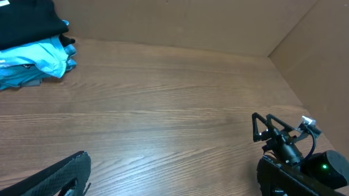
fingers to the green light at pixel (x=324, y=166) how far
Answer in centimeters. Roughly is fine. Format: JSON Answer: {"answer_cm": 44}
